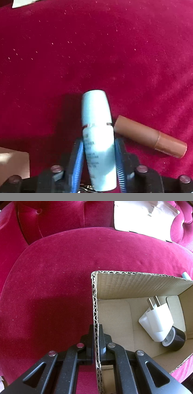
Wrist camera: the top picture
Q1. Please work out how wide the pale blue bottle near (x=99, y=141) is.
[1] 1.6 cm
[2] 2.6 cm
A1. 2

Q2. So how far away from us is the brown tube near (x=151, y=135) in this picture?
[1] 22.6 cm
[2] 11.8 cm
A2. 2

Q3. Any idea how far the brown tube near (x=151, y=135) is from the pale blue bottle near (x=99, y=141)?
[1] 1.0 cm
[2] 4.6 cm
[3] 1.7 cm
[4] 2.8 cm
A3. 2

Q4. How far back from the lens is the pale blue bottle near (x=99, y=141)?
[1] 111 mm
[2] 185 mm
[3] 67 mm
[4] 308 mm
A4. 1

